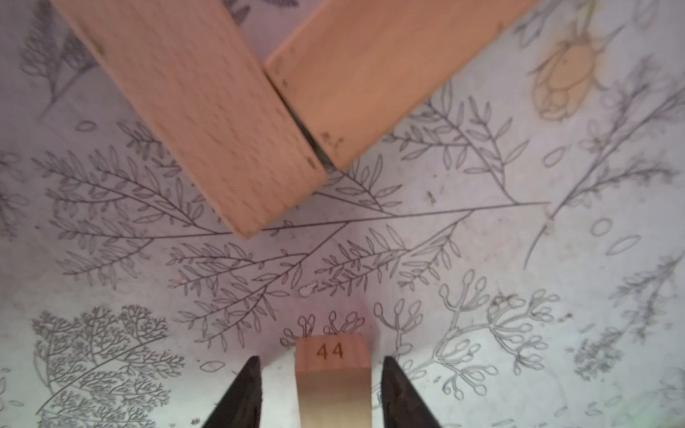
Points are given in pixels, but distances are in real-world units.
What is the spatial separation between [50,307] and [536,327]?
16.8cm

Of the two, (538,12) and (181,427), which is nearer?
(538,12)

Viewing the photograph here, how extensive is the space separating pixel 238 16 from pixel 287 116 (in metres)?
0.026

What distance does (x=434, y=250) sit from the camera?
89 millimetres

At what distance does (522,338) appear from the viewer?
0.103m

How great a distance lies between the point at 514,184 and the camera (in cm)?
8.5

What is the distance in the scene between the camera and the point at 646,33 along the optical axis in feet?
0.247

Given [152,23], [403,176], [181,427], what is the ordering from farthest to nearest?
[181,427] > [403,176] > [152,23]

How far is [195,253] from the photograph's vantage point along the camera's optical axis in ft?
0.269

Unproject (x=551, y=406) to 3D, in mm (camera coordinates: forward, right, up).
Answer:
(116, 85, -73)

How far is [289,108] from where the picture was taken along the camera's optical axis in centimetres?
6.5

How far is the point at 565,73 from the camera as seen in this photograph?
7.6cm

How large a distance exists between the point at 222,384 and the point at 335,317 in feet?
0.163

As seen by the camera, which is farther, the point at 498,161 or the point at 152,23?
the point at 498,161

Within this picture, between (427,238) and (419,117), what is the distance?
0.113 feet

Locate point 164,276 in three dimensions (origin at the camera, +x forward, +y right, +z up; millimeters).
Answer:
(83, -58, -19)

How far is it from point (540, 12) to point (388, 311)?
0.290ft

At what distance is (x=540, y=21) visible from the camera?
0.236ft

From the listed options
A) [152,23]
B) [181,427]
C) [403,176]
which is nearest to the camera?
[152,23]

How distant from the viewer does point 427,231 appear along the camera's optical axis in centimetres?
8.7

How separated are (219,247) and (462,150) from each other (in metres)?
0.078

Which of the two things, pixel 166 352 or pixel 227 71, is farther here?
pixel 166 352

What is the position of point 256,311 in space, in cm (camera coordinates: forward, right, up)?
(8.9, -2.9, -3.1)
